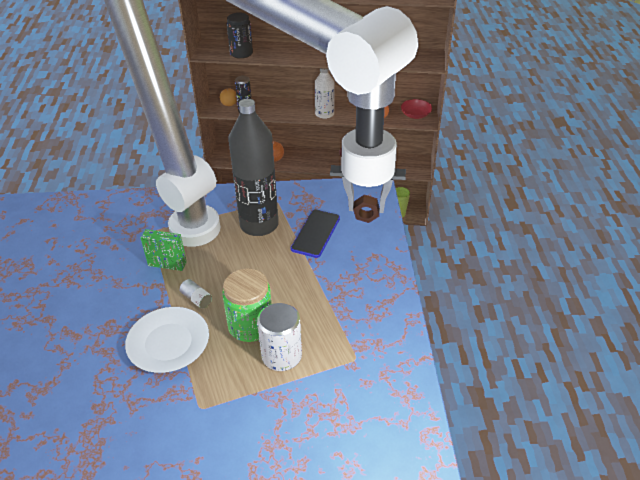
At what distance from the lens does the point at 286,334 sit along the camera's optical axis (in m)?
1.119

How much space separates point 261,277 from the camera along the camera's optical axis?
119.9 cm

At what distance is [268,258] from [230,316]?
0.758 feet

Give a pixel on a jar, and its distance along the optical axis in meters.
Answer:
[245,302], 1.162 meters

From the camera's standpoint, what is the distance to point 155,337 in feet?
4.089

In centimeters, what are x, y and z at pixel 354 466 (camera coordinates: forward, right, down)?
(105.6, 5.5, 36.3)

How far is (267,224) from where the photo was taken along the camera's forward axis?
1.438 metres

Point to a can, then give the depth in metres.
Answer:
[280, 336], 1.118 metres

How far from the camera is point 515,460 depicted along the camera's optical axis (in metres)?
1.881

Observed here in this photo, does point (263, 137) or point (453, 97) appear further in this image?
point (453, 97)

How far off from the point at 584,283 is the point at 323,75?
119.1 centimetres

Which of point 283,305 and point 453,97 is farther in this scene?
point 453,97

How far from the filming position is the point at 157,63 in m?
1.207

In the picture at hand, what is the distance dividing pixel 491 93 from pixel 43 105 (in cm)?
225.1

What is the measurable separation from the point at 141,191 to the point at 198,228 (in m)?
0.241

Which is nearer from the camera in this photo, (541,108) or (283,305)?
(283,305)

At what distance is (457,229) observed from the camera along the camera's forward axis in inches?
102.03

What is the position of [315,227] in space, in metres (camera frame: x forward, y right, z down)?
(1.459, -0.010, -0.028)

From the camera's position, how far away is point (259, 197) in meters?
1.379
